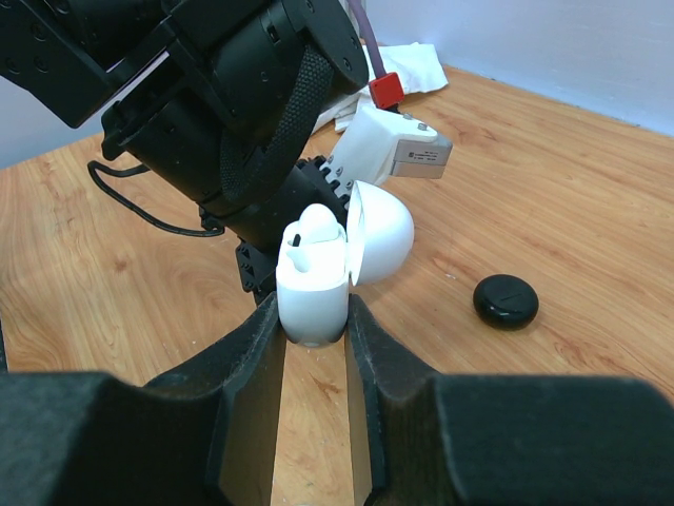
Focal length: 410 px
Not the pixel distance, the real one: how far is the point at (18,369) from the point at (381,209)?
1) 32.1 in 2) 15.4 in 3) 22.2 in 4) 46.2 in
2) 15.4 in
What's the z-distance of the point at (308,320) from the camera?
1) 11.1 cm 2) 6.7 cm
1) 11.1 cm
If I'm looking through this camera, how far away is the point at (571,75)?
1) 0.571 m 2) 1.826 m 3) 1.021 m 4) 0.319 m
1) 0.571 m
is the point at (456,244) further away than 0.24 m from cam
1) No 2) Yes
2) Yes
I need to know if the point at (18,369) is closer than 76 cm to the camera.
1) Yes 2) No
1) Yes
